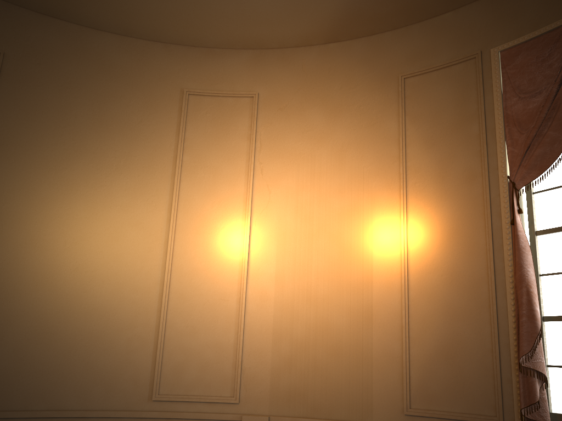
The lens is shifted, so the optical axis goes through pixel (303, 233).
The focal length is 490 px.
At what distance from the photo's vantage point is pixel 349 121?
4.38m

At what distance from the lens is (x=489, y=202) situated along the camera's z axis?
3.58 m

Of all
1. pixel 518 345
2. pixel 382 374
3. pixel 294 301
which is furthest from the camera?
pixel 294 301

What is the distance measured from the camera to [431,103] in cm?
407

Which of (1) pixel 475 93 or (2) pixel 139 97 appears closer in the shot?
(1) pixel 475 93

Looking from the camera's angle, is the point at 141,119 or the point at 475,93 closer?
the point at 475,93

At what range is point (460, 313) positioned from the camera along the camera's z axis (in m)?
3.56

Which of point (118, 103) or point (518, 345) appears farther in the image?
point (118, 103)

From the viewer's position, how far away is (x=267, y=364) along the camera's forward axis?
13.2ft

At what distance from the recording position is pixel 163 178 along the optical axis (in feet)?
14.5

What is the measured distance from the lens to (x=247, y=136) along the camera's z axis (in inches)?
179

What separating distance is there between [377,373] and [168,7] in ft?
11.6

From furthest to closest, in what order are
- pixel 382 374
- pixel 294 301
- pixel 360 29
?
1. pixel 360 29
2. pixel 294 301
3. pixel 382 374

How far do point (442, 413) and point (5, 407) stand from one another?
10.6 feet

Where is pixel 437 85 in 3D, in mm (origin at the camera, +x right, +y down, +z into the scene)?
(1122, -1232, 4070)

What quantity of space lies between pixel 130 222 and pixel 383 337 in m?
2.37

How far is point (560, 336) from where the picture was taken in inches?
131

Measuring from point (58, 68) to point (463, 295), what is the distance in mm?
3947

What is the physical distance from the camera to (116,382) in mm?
3950

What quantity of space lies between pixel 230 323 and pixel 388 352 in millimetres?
1341

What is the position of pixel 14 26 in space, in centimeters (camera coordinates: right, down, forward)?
(-251, -180, 423)

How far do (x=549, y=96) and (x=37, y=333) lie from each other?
4217 millimetres

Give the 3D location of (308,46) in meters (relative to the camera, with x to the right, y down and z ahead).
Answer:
(0.05, -1.80, 4.69)
